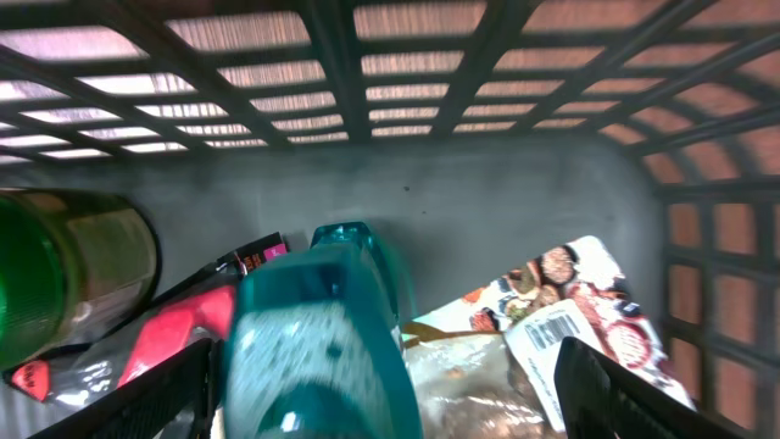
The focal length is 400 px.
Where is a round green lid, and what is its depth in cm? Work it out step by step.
Position in the image: (31, 273)
Edges: (32, 215), (32, 354)
Apparent size = 354 − 215 = 139 px
Physical size ≈ 4.8 cm
Distance = focal length × physical size / apparent size = 400 × 4.8 / 139 = 13.8 cm
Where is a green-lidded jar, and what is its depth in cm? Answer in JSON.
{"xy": [77, 238], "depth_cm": 15.1}
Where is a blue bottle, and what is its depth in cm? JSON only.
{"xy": [318, 384], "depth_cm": 6.8}
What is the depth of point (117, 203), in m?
0.19
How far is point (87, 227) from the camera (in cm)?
15.8
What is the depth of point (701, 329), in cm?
16.9
